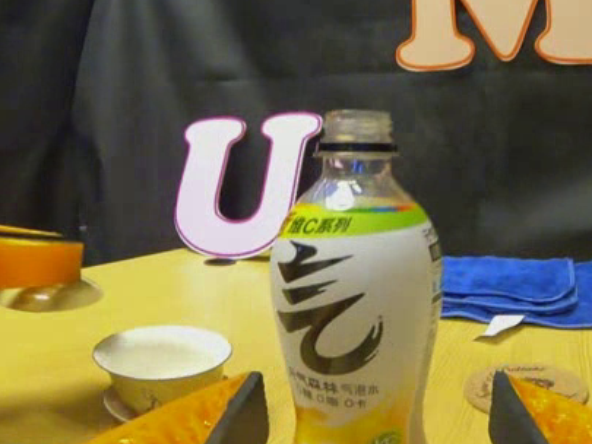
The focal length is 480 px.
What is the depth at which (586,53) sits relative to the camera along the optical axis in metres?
0.540

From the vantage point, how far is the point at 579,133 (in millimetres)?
578

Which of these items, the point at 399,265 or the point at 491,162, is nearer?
the point at 399,265

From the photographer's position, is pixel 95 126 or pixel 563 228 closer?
pixel 563 228

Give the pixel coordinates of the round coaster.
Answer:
[564,384]

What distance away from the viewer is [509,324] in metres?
0.437

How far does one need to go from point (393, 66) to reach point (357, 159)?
2.027ft

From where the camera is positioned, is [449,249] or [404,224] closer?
[404,224]

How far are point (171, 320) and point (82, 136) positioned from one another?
0.639 metres

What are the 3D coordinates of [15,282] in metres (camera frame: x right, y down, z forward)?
(-0.162, 0.042, 0.230)

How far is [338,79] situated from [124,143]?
482mm

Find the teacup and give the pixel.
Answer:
(162, 362)

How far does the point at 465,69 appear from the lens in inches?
25.80

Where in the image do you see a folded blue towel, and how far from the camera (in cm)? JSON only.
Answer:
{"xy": [528, 288], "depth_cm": 50.5}

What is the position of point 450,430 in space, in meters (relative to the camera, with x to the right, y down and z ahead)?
(0.093, 0.159, 0.268)

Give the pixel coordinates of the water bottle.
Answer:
[353,329]

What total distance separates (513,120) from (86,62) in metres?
0.916

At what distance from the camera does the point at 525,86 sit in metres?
0.609

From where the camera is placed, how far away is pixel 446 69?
66.6 centimetres

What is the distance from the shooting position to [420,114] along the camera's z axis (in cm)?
70.6

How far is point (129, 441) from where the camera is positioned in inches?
4.14

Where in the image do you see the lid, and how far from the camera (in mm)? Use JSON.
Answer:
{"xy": [48, 297], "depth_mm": 245}
